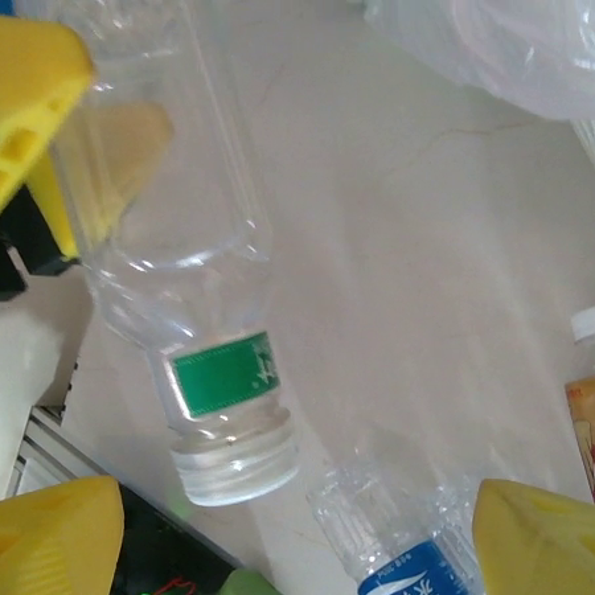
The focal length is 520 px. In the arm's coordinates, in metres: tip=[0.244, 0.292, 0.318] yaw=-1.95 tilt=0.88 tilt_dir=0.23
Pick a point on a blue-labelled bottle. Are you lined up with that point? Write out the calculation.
Blue-labelled bottle: pixel (406, 589)
Going straight down, the gripper lands at: (561, 454)
Offset right in the picture: about -0.086 m
Offset up in the picture: about -0.083 m
Picture right, in the arm's axes = (cos(yaw), sin(yaw)) = (cos(-1.95), sin(-1.95)) = (-0.370, -0.929)
Picture up, in the arm's axes = (-sin(yaw), cos(yaw)) = (0.929, -0.370)
Move = offset right * picture right + offset up * picture up = -0.086 * (-0.370, -0.929) + (-0.083) * (0.929, -0.370) = (-0.045, 0.111) m
New position = tip + move = (0.244, 0.292) + (-0.045, 0.111) = (0.199, 0.403) m
Length of the move = sqrt((-0.045)^2 + 0.111^2) = 0.120 m
Lined up (within 0.02 m)? 0.120 >= 0.02, so no
